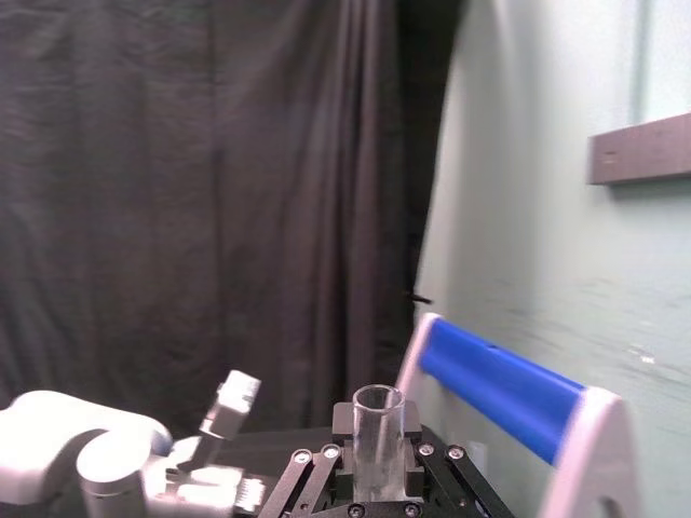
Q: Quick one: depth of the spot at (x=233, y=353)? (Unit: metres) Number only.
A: 1.267
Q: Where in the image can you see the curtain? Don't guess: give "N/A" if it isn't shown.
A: (x=216, y=193)
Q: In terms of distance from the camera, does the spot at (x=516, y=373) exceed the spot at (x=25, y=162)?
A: no
